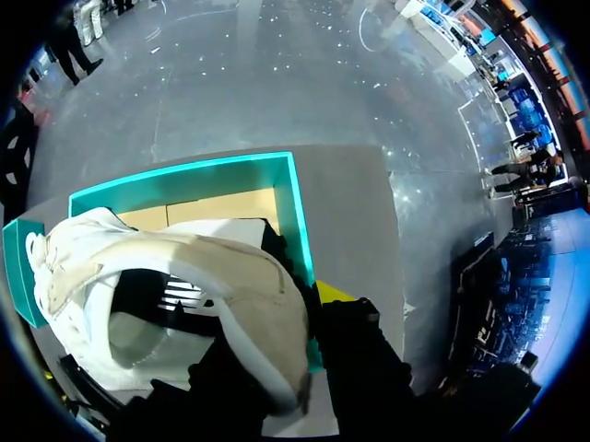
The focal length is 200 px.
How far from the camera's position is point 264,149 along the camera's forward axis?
37.9cm

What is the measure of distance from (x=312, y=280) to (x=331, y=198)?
21.6cm

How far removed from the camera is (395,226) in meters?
0.433

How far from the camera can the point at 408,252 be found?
1.247 meters

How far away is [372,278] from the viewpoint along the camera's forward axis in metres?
0.400

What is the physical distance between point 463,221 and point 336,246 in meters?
2.036

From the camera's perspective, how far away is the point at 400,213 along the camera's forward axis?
4.150 ft

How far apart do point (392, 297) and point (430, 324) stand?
1.540 metres

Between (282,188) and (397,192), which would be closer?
(282,188)

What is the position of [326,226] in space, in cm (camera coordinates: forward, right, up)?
(38.8, 5.9, -2.9)

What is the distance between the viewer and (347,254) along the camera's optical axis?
1.285 feet

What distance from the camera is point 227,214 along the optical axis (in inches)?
13.18

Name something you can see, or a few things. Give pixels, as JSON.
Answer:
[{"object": "shoe", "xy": [183, 268]}]

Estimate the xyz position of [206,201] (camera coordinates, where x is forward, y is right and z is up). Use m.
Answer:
(0.327, -0.165, 0.021)

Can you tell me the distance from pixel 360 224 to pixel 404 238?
1.062 metres

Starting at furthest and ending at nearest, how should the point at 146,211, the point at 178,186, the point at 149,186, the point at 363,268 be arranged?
the point at 363,268
the point at 146,211
the point at 178,186
the point at 149,186

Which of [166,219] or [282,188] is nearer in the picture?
[282,188]

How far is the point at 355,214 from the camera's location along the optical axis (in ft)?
1.340
